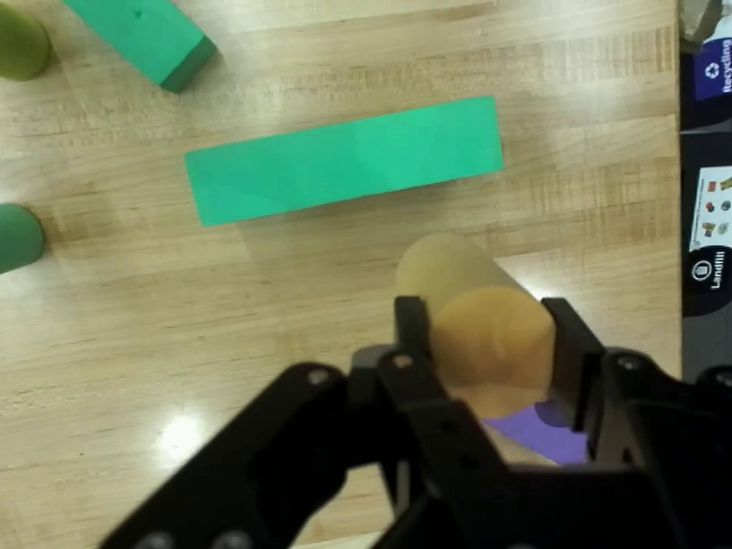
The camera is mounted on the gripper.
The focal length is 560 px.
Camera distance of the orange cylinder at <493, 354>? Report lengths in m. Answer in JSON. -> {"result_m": 0.150}
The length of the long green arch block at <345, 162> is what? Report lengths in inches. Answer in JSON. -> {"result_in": 5.9}
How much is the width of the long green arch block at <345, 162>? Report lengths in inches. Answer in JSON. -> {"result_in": 1.4}
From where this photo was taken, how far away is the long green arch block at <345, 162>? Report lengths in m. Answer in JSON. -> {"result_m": 0.269}
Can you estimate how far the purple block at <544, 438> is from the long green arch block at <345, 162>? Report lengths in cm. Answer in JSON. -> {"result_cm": 21.5}
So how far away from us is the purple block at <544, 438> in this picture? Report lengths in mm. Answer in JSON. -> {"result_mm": 353}
